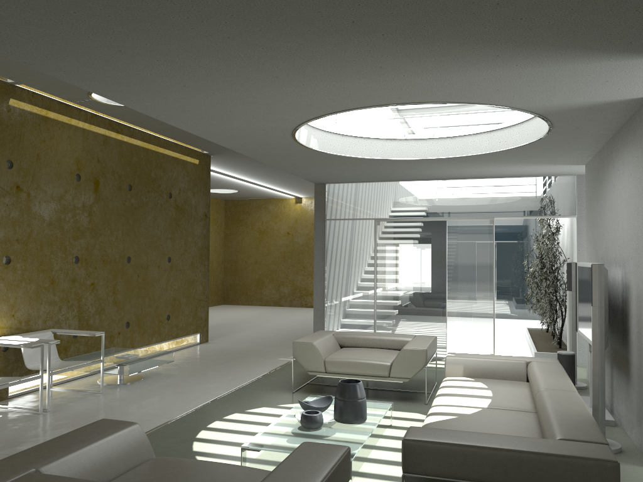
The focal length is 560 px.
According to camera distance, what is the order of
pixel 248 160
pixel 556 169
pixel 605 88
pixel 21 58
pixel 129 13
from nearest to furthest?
pixel 129 13
pixel 21 58
pixel 605 88
pixel 556 169
pixel 248 160

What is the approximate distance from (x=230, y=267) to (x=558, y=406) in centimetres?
1453

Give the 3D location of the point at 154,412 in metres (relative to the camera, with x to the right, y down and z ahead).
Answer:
(-1.61, 1.65, 5.37)

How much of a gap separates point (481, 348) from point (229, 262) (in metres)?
10.6

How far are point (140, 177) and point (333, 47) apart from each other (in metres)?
5.48

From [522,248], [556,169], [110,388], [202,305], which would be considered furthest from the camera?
[522,248]

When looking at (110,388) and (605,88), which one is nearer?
(605,88)

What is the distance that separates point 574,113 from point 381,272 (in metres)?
4.48

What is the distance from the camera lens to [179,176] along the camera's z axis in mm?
8922

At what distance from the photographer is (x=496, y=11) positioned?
270 centimetres

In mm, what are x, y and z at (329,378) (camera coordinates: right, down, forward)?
(106, 1709, 6937)

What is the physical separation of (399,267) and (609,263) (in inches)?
135

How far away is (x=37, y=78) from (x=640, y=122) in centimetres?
557

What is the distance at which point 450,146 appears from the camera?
21.5ft

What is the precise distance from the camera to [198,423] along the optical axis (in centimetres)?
502

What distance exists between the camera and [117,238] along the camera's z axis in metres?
7.46

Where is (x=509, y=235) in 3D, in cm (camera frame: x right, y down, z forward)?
(470, -13, 1392)

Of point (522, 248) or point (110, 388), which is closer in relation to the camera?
point (110, 388)

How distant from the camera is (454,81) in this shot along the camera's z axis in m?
3.77

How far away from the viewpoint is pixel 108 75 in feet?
12.1

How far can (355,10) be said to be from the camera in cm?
270

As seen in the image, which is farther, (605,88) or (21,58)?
(605,88)

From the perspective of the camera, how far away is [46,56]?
3.35 metres
